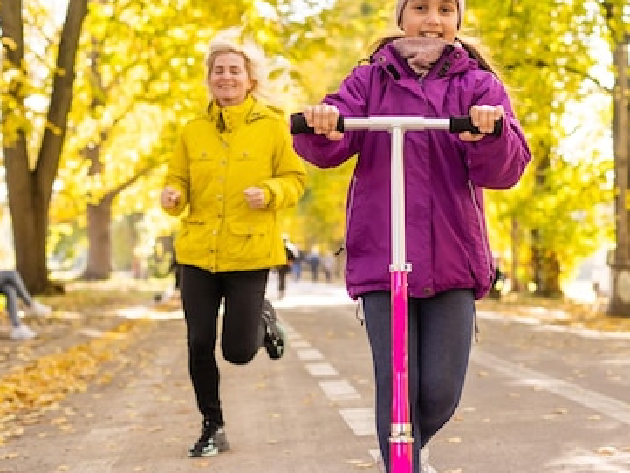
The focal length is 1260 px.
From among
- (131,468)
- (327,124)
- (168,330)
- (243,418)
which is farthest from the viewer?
(168,330)

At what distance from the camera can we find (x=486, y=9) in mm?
19325

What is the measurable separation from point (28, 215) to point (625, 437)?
1783 cm

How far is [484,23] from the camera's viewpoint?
19859 millimetres

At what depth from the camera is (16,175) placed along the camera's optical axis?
23.2m

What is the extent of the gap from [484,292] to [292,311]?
2003 centimetres

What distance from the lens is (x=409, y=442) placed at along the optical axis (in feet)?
12.4

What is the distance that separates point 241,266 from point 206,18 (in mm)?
15165

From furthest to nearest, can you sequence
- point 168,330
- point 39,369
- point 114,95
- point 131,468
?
1. point 114,95
2. point 168,330
3. point 39,369
4. point 131,468

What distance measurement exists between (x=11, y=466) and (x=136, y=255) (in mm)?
62517

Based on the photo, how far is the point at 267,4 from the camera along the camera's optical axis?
1935cm

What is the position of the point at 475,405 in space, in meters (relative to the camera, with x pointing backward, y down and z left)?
(-8.55, 1.15, -1.09)

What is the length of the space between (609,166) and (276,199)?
848 inches

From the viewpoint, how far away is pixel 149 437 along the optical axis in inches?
307

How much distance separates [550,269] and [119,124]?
14070 millimetres

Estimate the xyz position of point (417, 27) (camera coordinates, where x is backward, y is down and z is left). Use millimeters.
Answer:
(-4289, -720, -353)

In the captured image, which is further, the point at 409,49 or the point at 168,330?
the point at 168,330

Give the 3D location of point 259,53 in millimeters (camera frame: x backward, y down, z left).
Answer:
(-7059, -1029, 313)

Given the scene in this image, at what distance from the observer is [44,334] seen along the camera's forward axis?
16.6 meters

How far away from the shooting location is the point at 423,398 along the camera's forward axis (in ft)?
13.6

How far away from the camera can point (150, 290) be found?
3949 centimetres

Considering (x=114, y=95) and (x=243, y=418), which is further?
(x=114, y=95)

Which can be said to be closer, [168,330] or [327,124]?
[327,124]
